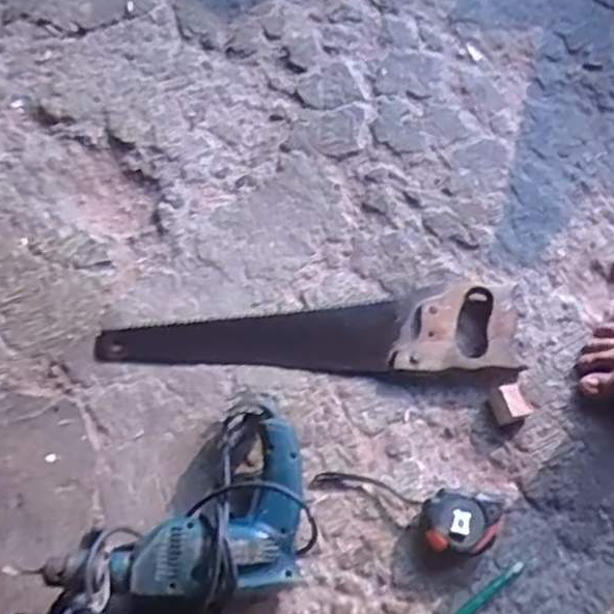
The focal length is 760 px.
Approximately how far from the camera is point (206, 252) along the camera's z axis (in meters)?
1.001

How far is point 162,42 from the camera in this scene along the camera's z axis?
1157mm

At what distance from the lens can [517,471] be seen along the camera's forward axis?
896 mm

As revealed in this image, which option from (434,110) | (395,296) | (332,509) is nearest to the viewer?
(332,509)

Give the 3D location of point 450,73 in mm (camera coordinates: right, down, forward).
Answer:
(212, -344, 1133)

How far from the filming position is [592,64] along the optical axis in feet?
3.726

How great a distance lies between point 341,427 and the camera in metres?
0.906

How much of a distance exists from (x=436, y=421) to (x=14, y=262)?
0.566 metres

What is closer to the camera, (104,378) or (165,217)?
(104,378)

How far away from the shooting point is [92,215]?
1.046m

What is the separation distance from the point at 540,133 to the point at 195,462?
0.662m

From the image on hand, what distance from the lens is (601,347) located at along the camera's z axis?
0.939m

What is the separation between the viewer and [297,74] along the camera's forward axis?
3.710 feet

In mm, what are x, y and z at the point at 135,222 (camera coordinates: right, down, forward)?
(-231, -113, 1037)

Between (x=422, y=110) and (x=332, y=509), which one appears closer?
(x=332, y=509)

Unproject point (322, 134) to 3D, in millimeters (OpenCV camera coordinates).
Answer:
(21, -243, 1087)

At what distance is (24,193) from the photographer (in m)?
1.027

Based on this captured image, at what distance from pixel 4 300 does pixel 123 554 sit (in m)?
0.367

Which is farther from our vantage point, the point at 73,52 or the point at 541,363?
the point at 73,52

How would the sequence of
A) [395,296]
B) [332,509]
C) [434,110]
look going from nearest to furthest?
1. [332,509]
2. [395,296]
3. [434,110]

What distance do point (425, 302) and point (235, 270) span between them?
247mm

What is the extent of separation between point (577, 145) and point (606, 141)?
0.042 metres

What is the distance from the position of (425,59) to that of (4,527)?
2.796ft
